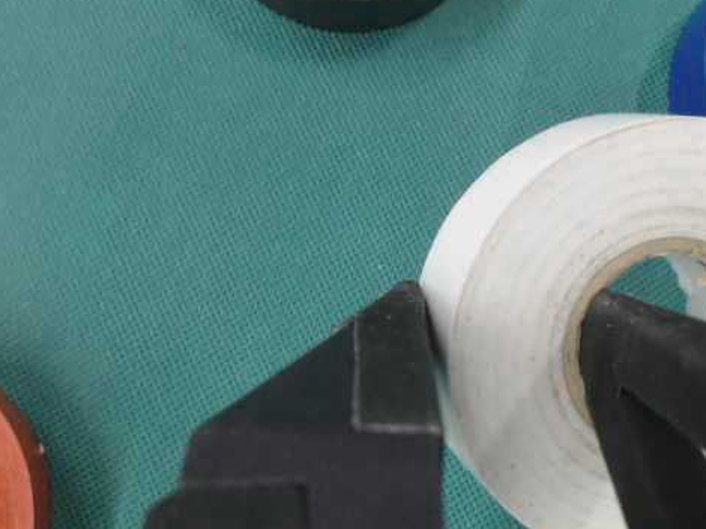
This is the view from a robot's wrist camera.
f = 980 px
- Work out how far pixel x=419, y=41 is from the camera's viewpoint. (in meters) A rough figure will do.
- 0.23 m
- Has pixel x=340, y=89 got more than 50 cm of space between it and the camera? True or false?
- false
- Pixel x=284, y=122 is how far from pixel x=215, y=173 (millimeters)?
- 20 mm
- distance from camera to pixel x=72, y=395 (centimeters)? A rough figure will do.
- 21 cm
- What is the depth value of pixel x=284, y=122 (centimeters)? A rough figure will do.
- 23 cm
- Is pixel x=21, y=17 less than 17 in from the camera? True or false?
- true
